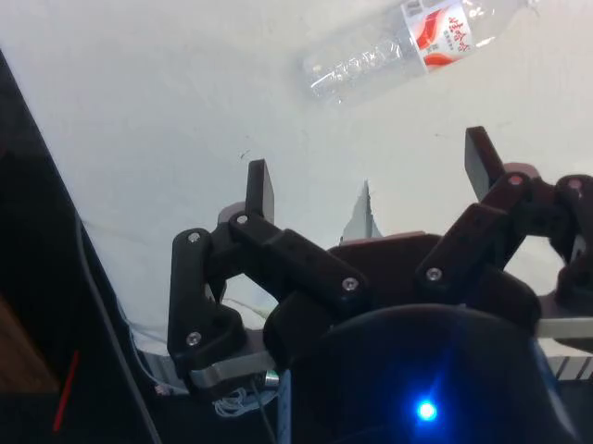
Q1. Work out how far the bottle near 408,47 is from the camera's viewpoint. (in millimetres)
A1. 512 mm

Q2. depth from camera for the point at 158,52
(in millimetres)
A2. 578 mm

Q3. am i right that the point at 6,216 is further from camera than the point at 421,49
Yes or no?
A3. yes

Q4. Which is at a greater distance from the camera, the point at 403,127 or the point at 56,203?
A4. the point at 56,203

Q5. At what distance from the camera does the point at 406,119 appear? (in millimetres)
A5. 638 mm

